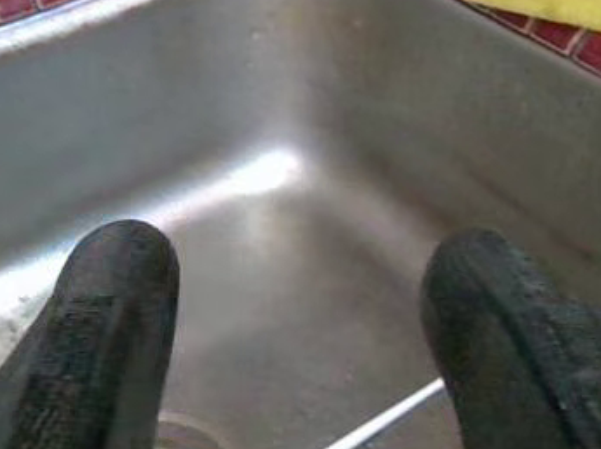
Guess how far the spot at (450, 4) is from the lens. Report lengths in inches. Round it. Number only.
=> 12
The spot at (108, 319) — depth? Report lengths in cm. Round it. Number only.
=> 7
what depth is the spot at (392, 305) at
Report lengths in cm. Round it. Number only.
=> 37
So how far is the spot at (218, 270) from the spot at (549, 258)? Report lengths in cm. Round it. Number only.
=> 17
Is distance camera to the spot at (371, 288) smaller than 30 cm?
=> no
